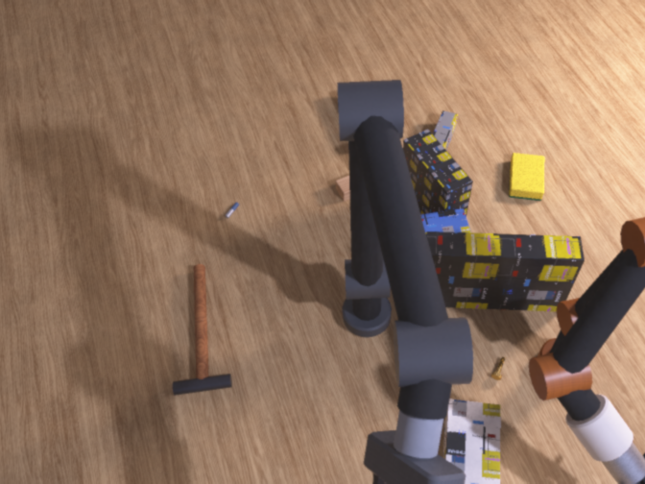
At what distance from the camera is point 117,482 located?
127.1 centimetres

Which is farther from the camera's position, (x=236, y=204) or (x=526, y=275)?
(x=236, y=204)

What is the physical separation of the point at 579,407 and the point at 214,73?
51.10 inches

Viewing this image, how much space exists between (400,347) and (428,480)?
0.475ft

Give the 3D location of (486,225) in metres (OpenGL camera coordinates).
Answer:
(0.365, 0.037, -1.558)

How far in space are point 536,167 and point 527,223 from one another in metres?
0.144

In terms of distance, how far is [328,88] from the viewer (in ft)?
6.023

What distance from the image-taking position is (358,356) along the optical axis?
1.389 meters

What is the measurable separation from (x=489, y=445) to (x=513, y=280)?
12.40 inches

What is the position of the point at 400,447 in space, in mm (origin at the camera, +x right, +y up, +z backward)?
(89, -235, -800)

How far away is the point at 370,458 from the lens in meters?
0.845

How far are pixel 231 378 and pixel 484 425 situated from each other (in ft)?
1.590

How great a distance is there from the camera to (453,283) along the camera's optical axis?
136.6 cm

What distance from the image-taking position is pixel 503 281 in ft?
4.420

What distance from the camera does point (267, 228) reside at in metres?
1.583

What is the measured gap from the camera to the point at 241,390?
4.464ft

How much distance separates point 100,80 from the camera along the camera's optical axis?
1895mm

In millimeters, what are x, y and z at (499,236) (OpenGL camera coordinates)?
(331, 10, -1307)

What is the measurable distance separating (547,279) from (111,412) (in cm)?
86.6
